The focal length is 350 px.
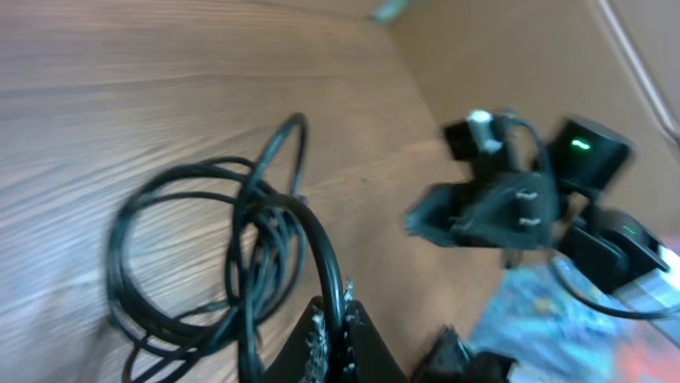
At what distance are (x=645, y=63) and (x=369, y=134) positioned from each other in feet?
1.90

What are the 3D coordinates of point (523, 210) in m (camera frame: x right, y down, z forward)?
(0.148, 0.015, 0.280)

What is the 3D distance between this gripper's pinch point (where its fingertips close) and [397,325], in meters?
0.56

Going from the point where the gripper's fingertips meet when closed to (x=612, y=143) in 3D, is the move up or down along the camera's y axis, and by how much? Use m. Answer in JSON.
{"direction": "up", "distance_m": 0.080}

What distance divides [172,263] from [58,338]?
0.12 meters

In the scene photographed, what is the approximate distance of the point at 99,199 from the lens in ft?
1.24

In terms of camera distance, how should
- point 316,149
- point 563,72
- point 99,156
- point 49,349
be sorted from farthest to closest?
point 563,72, point 316,149, point 99,156, point 49,349

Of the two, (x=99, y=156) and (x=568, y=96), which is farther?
(x=568, y=96)

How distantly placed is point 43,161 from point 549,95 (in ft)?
3.11

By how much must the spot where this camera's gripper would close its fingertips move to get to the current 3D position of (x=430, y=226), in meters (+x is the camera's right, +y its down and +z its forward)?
(0.087, -0.001, 0.235)

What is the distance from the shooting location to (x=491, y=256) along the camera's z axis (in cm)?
93.4

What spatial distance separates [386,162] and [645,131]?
1.815 feet

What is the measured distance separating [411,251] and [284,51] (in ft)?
1.56

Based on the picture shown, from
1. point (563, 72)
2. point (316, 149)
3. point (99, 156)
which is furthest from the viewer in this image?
point (563, 72)

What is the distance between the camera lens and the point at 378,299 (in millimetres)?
602

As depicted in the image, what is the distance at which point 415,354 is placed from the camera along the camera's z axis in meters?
0.61

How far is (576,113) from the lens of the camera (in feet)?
2.60

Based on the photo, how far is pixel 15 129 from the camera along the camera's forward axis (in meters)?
0.35

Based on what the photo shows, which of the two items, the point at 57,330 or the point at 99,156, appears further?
the point at 99,156

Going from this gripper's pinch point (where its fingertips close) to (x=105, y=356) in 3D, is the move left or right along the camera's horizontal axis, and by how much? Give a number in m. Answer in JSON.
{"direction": "left", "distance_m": 0.229}

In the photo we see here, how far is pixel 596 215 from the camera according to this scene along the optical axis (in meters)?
0.33

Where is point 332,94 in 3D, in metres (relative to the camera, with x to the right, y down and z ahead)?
(-0.019, -0.206, 0.726)

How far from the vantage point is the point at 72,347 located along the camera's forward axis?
1.051 ft

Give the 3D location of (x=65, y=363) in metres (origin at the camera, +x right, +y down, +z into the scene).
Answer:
(-0.253, 0.157, 0.313)

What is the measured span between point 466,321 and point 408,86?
2.049 ft

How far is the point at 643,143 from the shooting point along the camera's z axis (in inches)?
28.93

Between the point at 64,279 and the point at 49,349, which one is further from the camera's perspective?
the point at 64,279
